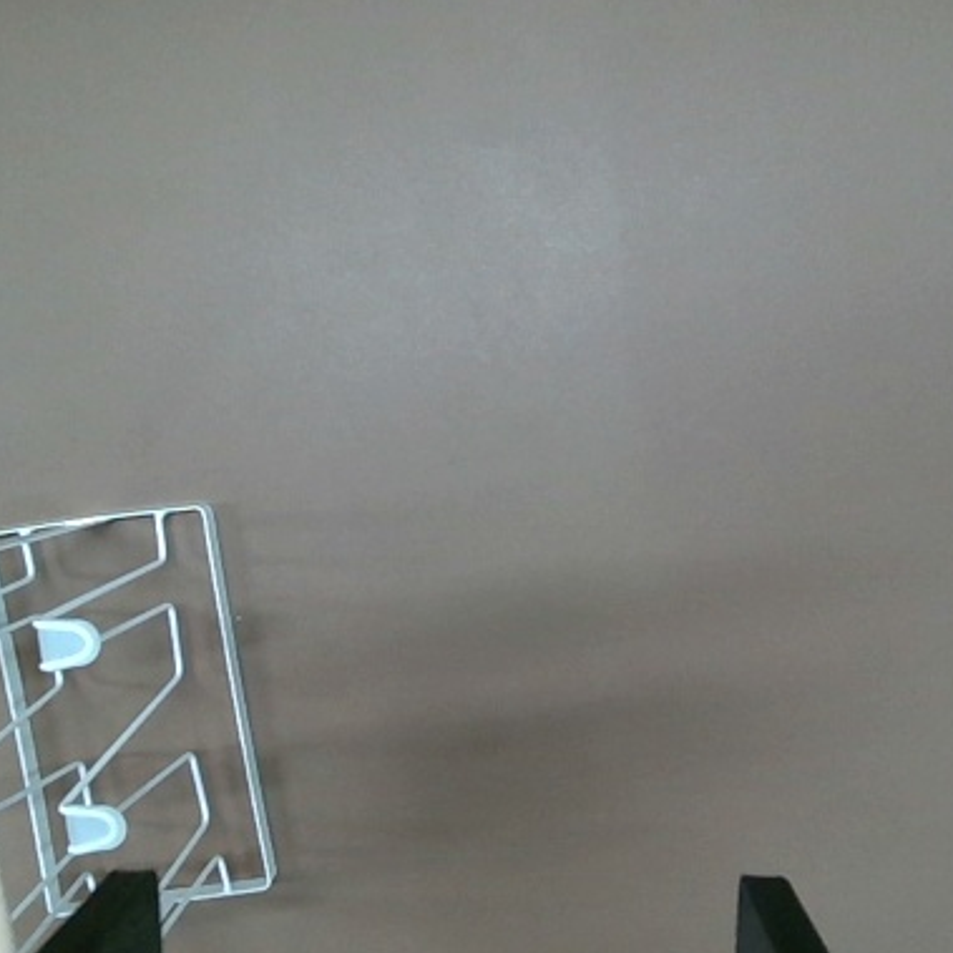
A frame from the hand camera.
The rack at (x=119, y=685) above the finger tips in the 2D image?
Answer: yes
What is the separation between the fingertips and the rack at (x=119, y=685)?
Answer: about 17.6 inches
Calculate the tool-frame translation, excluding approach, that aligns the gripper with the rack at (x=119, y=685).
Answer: left 8.5 inches, down 2.6 inches
